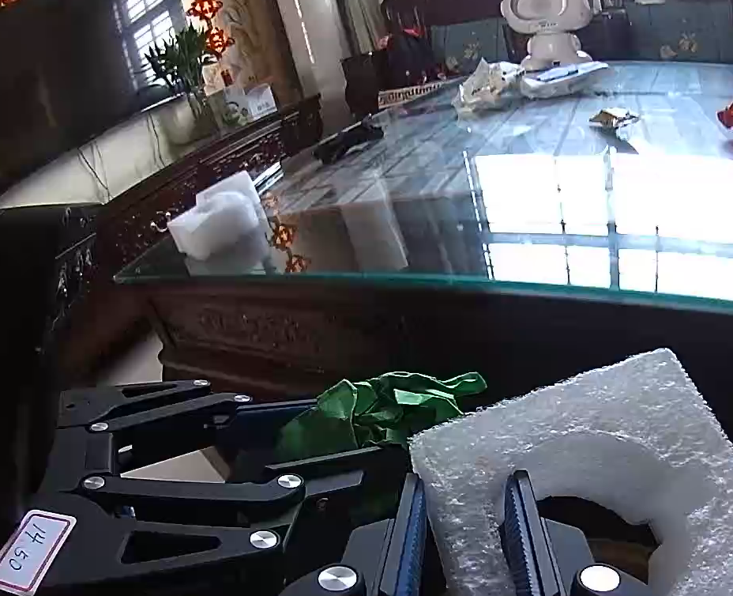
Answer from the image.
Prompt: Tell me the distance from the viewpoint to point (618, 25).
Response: 1814 millimetres

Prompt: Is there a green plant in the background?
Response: Yes, a leafy green plant stands near the window.

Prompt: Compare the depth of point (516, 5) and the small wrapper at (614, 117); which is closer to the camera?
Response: the small wrapper at (614, 117)

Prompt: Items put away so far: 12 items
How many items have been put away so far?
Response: 12 items

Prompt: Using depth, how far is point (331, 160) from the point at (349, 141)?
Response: 47 millimetres

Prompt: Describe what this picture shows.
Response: A black gripper is beside a white foam piece with a hole and a crumpled green item, in front of a glass-topped table with assorted items on it.

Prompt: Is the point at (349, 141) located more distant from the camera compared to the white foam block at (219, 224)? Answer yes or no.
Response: yes

